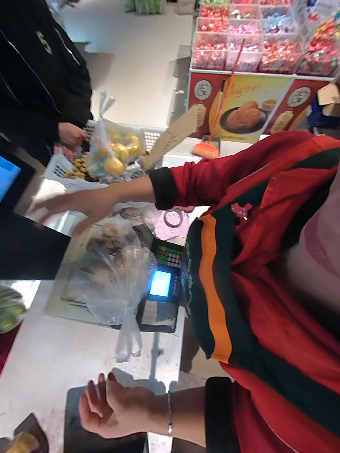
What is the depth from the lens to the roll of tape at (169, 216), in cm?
74.4
